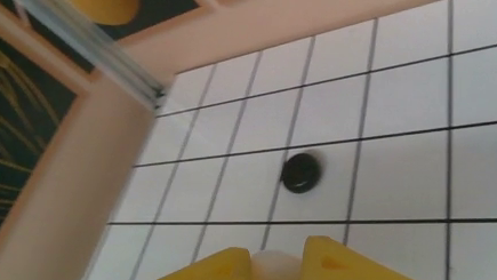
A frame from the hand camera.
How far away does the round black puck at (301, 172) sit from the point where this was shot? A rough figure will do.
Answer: 52 cm
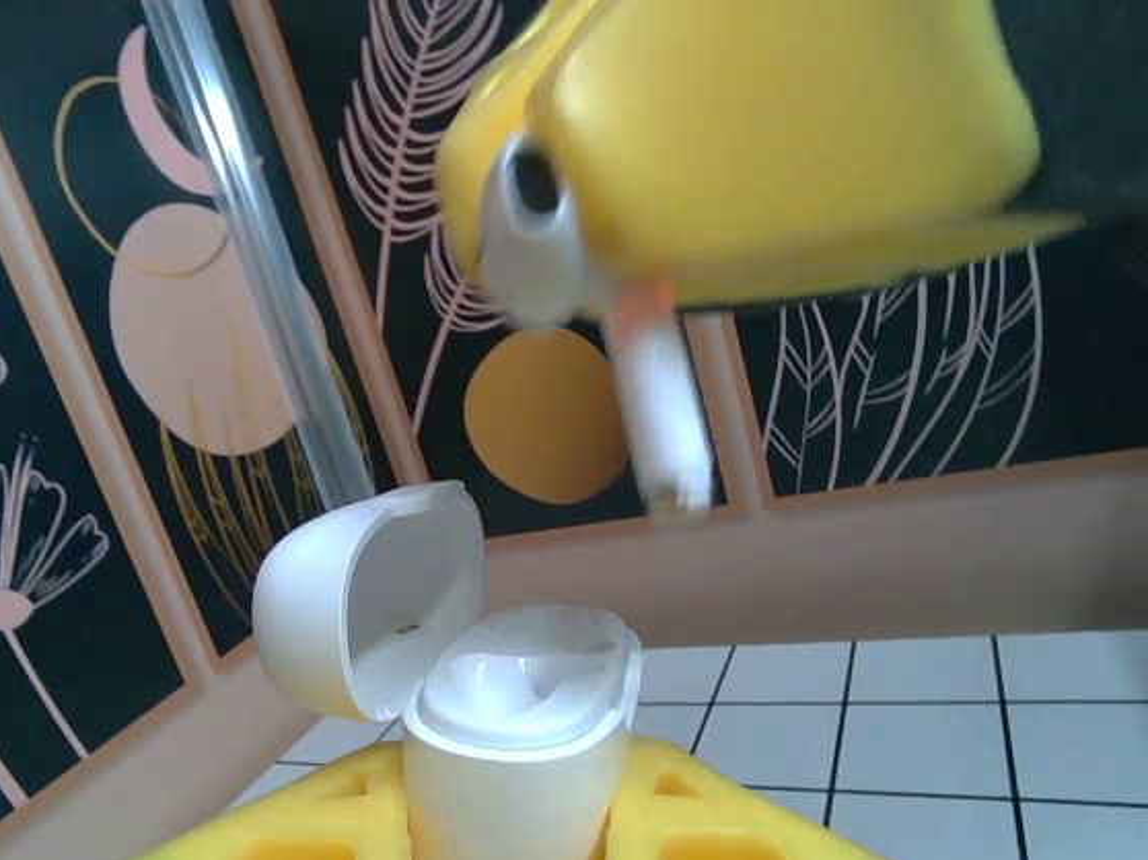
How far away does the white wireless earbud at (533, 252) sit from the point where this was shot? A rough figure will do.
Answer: 6 cm
